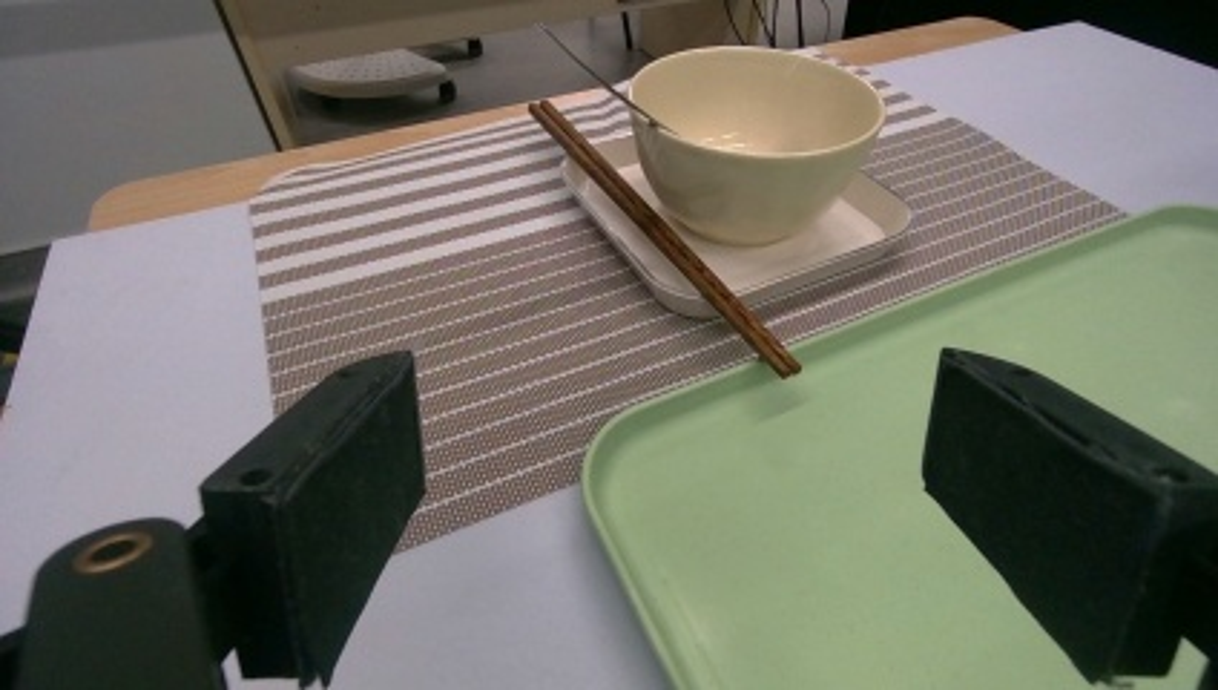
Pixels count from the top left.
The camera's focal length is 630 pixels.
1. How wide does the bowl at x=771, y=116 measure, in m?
The bowl at x=771, y=116: about 0.103 meters.
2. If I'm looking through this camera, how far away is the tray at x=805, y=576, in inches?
7.9 inches.
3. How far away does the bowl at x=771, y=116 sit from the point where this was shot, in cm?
About 34.7 centimeters from the camera.
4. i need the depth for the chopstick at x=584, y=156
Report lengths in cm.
Depth: 34.0 centimeters.
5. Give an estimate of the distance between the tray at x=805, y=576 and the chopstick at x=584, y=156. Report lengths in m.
It comes to 0.239 meters.
